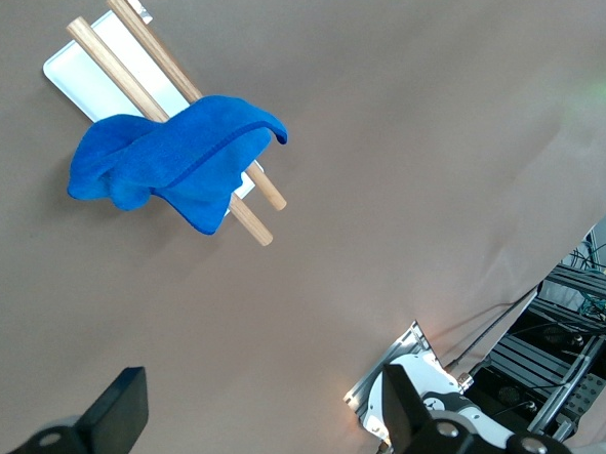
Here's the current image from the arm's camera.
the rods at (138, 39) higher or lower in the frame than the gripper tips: higher
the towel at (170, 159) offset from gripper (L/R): left 8.2 cm
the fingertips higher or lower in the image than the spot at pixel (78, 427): higher
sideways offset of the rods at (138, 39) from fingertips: left 11.3 cm
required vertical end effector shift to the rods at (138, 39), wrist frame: up 19.6 cm
